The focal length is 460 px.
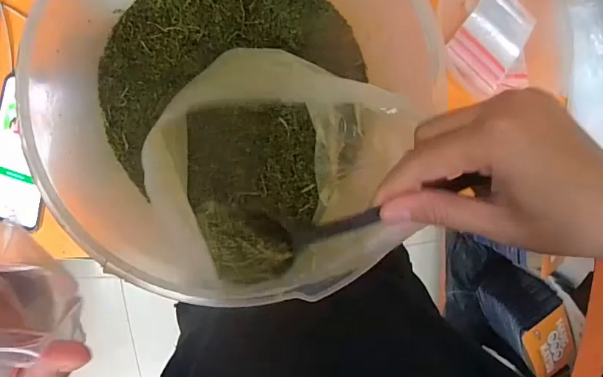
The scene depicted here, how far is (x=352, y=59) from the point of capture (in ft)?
1.164

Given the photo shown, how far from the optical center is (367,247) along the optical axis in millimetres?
243

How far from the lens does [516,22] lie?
1.532 ft

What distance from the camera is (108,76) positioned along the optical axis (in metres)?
0.327

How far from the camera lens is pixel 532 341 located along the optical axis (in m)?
0.879

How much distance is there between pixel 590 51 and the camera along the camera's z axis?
45.5 cm

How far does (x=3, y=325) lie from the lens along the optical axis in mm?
155

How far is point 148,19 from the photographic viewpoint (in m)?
0.322

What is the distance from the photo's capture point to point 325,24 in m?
0.351
